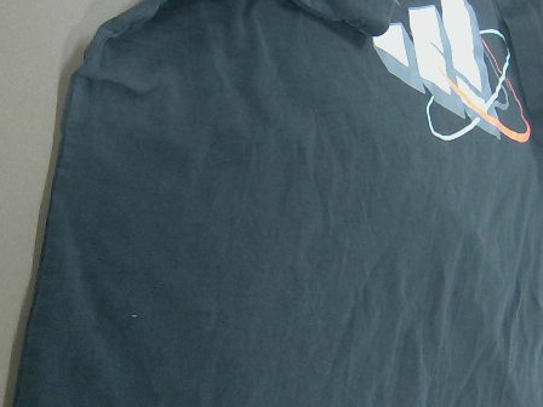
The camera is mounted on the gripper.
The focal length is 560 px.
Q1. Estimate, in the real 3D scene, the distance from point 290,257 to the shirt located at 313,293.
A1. Just about 2.7 centimetres.

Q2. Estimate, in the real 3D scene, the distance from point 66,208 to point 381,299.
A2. Just about 21.1 centimetres.

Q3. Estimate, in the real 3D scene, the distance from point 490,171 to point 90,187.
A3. Just about 34.3 centimetres.

